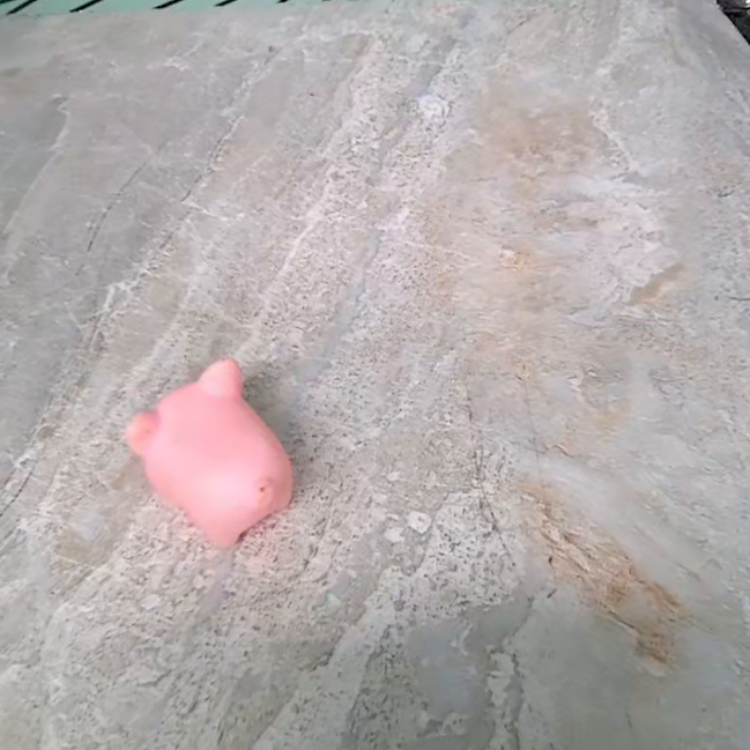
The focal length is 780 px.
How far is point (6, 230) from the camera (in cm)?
27.5
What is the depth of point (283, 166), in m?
0.302
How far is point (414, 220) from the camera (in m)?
0.284
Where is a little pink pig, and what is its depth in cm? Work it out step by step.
Position in the image: (216, 455)
Opposite edges: (171, 391), (259, 524)
Span in pixels = sqrt((259 - 171)**2 + (524 - 391)**2) = 159 px
Real span ~ 3.9 cm
Distance = focal length * real span / span in pixels = 780 * 3.9 / 159 = 19.1 cm
